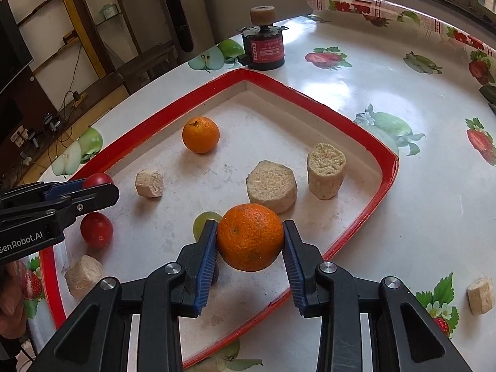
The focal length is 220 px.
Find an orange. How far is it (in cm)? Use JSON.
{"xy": [249, 235], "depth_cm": 10.1}
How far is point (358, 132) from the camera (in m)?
0.17
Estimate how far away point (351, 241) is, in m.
0.14
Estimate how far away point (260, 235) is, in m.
0.10
